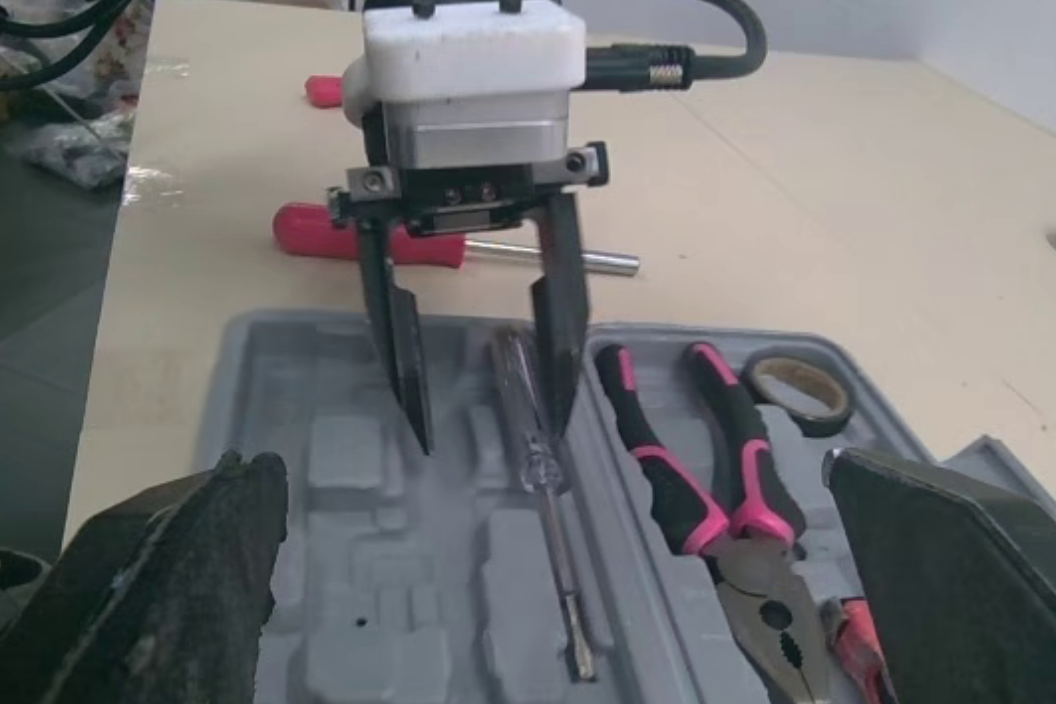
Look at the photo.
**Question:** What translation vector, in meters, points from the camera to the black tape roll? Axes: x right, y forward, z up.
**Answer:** [0.107, 0.313, 0.007]

